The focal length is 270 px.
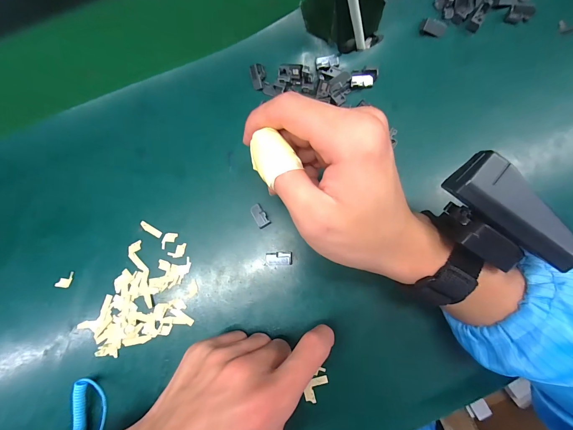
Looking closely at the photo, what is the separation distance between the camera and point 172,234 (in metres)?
0.24

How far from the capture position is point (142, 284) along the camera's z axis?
234 mm

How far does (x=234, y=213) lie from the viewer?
0.793 ft

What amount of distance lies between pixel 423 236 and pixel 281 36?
21.3 centimetres

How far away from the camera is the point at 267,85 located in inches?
10.00

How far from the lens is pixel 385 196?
141 mm

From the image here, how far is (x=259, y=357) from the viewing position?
0.551 feet

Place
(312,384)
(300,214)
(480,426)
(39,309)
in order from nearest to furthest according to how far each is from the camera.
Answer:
(300,214), (312,384), (39,309), (480,426)

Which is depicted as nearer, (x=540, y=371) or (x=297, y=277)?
(x=540, y=371)

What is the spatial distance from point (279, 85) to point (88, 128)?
7.53 inches

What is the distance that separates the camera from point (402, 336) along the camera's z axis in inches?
8.44

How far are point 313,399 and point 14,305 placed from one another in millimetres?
271

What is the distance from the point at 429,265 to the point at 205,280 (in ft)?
0.56

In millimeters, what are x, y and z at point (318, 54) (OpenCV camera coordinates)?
(30, -147, 250)

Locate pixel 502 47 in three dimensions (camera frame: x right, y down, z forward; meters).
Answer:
(0.200, -0.155, 0.252)

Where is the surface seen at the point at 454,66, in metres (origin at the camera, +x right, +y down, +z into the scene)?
(0.157, -0.139, 0.255)

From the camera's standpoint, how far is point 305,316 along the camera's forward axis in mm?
223

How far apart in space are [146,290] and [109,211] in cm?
8.3

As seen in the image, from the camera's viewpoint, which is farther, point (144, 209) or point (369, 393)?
point (144, 209)

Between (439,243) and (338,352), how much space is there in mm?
119

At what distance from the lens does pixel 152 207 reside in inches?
9.77

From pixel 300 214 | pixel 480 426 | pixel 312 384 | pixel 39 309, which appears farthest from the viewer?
pixel 480 426

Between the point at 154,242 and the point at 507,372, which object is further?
the point at 154,242
